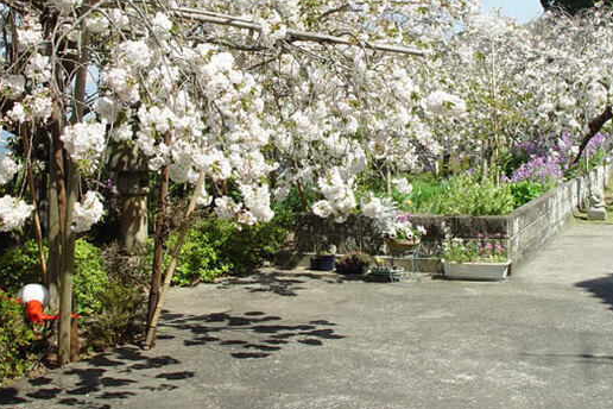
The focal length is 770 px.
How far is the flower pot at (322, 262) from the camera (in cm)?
999.2
